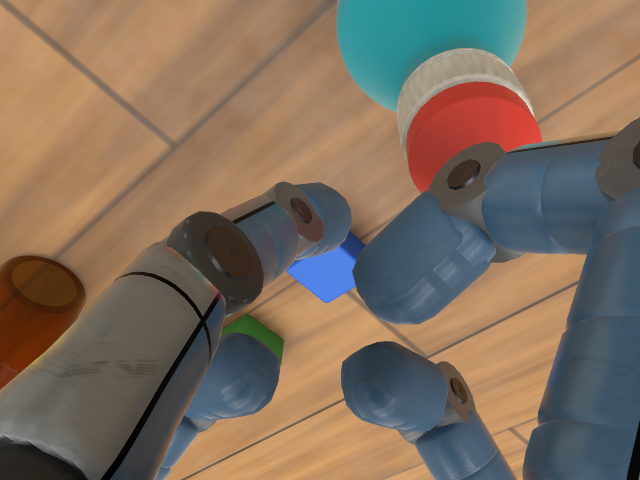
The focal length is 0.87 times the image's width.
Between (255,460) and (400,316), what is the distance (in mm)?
579

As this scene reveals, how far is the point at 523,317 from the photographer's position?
457 mm

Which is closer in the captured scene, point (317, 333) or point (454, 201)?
point (454, 201)

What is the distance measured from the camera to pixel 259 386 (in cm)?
10.3

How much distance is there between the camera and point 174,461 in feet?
0.377

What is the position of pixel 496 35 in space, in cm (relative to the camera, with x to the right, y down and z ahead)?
(5.3, -6.1, 16.9)

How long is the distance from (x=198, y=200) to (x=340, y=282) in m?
0.115

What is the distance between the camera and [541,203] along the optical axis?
0.072 meters

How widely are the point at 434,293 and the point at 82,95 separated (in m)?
0.324

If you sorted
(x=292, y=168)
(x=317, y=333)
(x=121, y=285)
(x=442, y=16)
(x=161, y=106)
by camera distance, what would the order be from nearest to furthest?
(x=121, y=285)
(x=442, y=16)
(x=161, y=106)
(x=292, y=168)
(x=317, y=333)

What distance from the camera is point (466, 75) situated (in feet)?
0.442

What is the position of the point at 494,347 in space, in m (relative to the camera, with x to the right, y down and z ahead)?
(0.149, 0.092, 0.481)

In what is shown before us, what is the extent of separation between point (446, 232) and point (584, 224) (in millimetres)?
20

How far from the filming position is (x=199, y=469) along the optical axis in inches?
24.74

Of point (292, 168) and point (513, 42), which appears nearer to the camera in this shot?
point (513, 42)

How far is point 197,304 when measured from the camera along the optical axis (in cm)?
6.8

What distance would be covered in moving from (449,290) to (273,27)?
0.268m

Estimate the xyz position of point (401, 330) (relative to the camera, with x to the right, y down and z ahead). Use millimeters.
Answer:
(68, 76, 472)

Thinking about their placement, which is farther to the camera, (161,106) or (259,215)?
(161,106)

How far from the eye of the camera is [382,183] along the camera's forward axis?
0.380 meters

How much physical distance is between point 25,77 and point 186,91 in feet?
0.320

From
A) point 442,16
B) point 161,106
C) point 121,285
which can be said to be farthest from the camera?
point 161,106

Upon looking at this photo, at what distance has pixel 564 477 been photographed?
46 millimetres
